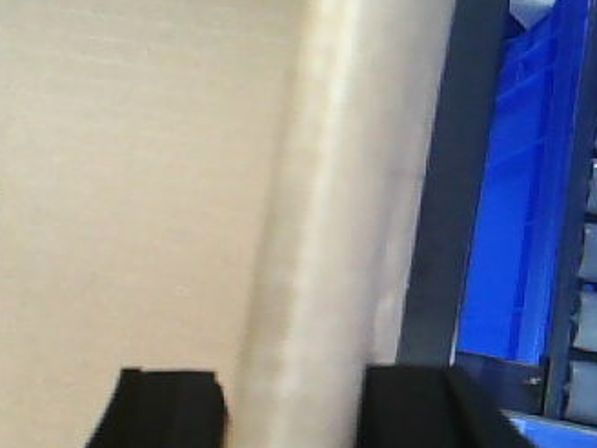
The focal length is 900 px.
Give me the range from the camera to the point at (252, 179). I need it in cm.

The depth of the point at (252, 179) is 31 cm.

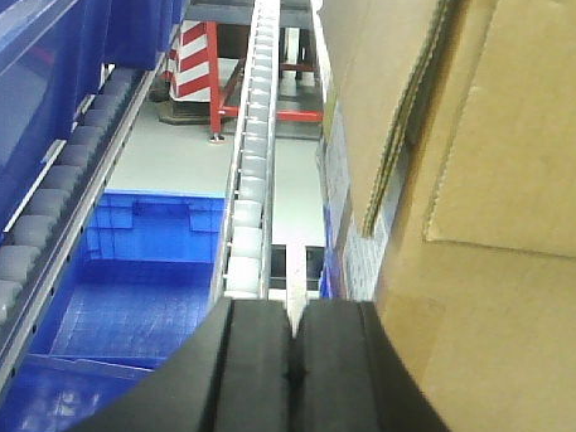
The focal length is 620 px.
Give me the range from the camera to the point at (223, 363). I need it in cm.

The depth of the point at (223, 363) is 9 cm.

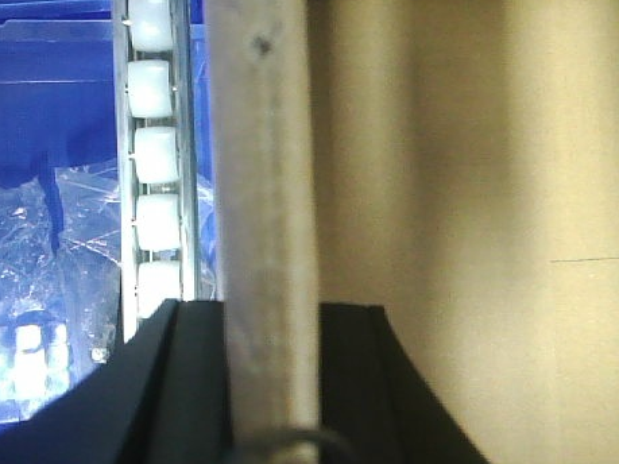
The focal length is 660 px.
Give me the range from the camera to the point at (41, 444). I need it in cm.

The depth of the point at (41, 444) is 7 cm.

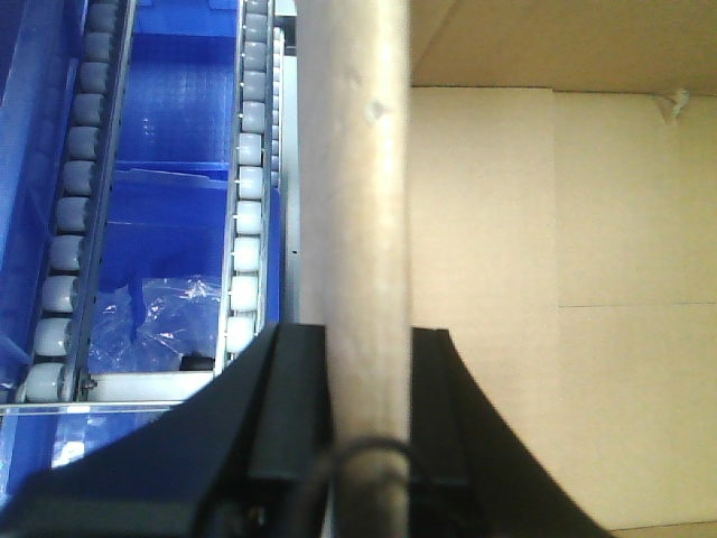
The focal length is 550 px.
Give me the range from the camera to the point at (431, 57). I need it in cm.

The depth of the point at (431, 57) is 29 cm.

